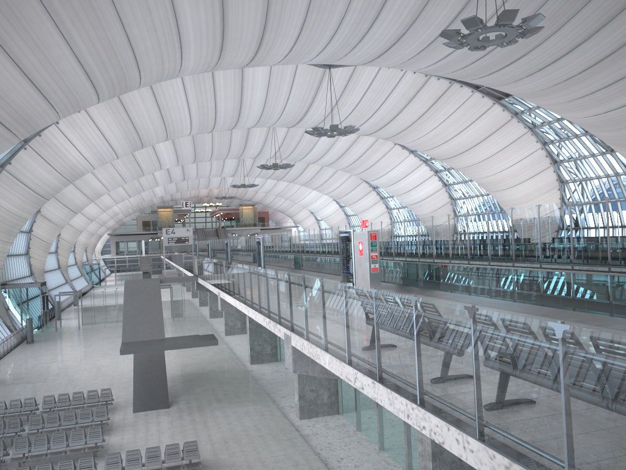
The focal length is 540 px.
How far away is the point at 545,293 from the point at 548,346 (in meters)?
7.33

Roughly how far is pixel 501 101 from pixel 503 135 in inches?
165

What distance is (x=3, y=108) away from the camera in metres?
22.2

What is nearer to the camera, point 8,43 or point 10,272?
point 8,43

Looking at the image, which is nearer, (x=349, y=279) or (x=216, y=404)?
(x=349, y=279)

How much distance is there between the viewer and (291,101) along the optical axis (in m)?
43.2

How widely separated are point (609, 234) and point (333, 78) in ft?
109

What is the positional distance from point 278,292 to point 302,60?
76.1 feet

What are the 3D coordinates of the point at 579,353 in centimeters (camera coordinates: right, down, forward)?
(159, 71, 325)

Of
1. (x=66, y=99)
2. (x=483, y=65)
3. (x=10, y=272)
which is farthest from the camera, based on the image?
(x=10, y=272)

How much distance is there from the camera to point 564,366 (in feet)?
11.0

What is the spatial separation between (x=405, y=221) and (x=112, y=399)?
14243 millimetres

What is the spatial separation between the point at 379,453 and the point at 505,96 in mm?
34828

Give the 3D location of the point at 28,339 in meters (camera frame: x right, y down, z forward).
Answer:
(-20.59, 7.54, 39.23)

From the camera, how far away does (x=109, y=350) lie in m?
35.2

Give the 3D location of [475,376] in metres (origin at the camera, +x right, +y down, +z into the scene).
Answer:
(1.29, 1.12, 4.29)

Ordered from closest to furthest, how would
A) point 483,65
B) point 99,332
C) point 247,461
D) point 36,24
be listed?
point 247,461 → point 36,24 → point 483,65 → point 99,332

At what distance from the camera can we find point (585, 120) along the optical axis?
36.9 meters

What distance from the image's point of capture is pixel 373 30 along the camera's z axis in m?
27.6

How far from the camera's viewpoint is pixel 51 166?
38.6m

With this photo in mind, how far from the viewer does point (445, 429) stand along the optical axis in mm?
4802

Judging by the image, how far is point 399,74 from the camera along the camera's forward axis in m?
41.9

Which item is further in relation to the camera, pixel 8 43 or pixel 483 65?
pixel 483 65
